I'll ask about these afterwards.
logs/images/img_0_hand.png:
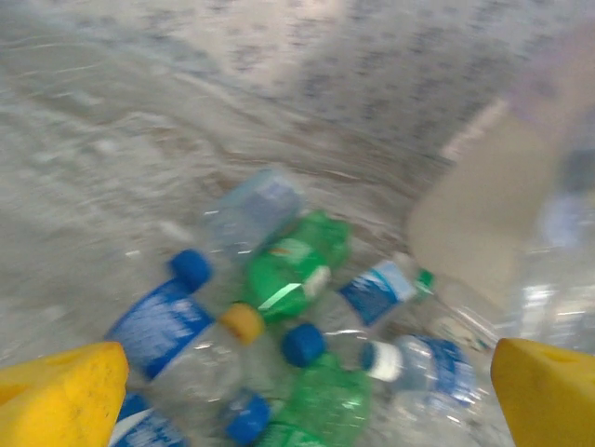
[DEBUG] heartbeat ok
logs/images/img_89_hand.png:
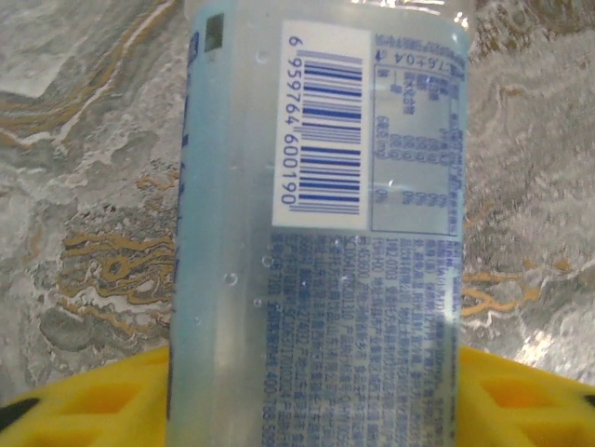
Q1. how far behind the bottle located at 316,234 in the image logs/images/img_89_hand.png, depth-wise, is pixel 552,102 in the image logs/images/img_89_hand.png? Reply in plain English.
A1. Pixel 552,102 in the image logs/images/img_89_hand.png sits deeper in the scene than the bottle located at 316,234 in the image logs/images/img_89_hand.png, by 7.2 cm.

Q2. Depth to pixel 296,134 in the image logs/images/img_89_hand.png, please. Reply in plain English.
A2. From where the picture was taken, pixel 296,134 in the image logs/images/img_89_hand.png is about 5.7 cm away.

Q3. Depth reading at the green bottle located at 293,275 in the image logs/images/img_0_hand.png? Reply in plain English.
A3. The scene depth at the green bottle located at 293,275 in the image logs/images/img_0_hand.png is 29.0 cm.

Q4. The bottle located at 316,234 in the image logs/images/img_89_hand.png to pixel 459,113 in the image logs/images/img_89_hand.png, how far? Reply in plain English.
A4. The direct distance between the bottle located at 316,234 in the image logs/images/img_89_hand.png and pixel 459,113 in the image logs/images/img_89_hand.png works out to 3.3 cm.

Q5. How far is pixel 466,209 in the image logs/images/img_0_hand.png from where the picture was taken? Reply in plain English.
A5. The range from the camera to pixel 466,209 in the image logs/images/img_0_hand.png is 40.9 cm.

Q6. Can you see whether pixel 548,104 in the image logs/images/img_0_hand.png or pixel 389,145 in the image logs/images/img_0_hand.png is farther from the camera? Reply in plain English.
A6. In terms of distance to the camera, between pixel 548,104 in the image logs/images/img_0_hand.png and pixel 389,145 in the image logs/images/img_0_hand.png the larger belongs to pixel 389,145 in the image logs/images/img_0_hand.png.

